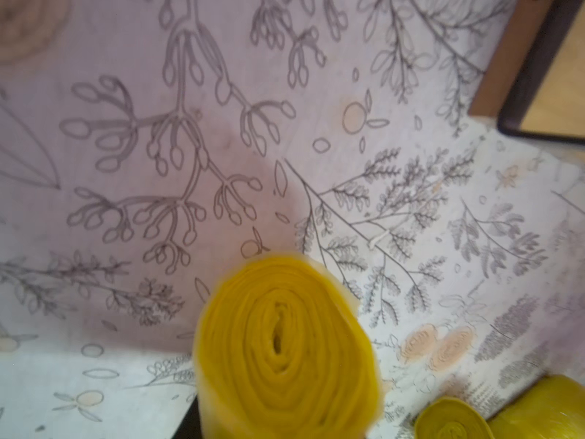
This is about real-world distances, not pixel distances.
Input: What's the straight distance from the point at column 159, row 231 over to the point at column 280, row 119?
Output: 48 millimeters.
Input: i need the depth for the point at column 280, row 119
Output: 73 millimeters.
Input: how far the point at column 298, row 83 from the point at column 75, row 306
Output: 91 millimeters.
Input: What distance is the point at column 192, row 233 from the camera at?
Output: 75 millimeters.
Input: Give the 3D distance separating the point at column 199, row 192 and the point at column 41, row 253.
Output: 44 millimeters.
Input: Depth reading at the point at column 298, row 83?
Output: 72 millimeters.
